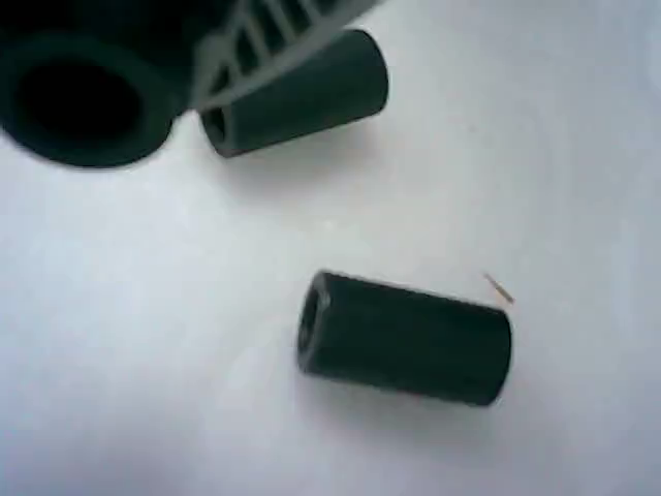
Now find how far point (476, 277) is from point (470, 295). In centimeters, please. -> ~0.9 centimeters
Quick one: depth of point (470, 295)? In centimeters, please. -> About 21.3 centimeters.
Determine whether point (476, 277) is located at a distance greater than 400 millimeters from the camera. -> no
